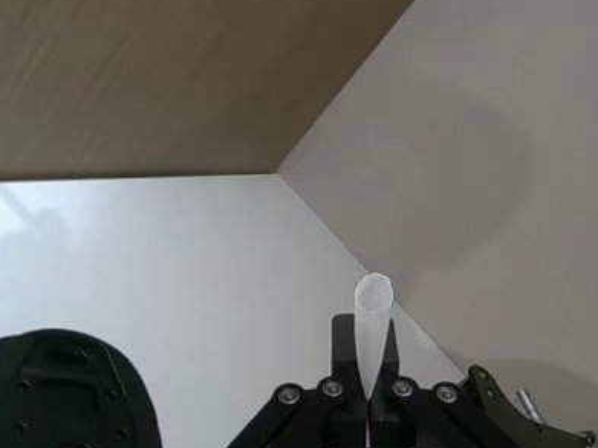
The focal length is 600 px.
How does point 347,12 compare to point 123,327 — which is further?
point 347,12

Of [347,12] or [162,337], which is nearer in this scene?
[162,337]

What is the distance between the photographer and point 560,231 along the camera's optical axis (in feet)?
2.161

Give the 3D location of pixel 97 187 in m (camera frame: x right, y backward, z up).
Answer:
(-0.181, -0.555, 0.034)

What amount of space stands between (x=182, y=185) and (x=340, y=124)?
23.9 centimetres

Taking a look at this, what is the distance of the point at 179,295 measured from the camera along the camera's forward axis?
0.515m

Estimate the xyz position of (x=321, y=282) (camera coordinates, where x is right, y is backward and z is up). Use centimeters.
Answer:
(2.7, -69.4, -6.6)

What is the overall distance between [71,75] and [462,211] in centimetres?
46.4

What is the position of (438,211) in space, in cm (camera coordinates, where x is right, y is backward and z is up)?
(17.2, -73.2, 1.5)

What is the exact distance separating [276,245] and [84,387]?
0.454 metres

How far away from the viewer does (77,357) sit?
0.824 ft

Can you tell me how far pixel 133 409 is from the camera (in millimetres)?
250

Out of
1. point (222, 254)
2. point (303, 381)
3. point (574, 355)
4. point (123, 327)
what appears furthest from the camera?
point (574, 355)

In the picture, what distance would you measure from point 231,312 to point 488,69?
0.404 meters

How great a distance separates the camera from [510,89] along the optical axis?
2.194 ft

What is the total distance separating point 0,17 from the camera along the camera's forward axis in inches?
14.16

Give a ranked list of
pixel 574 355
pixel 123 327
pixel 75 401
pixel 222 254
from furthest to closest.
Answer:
pixel 574 355 > pixel 222 254 > pixel 123 327 > pixel 75 401

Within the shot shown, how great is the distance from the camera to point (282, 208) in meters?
0.779

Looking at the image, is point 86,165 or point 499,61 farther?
point 499,61

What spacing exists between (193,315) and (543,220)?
15.98 inches

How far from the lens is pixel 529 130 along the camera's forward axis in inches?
26.10

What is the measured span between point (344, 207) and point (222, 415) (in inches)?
16.12

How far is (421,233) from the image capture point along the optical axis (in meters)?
0.747
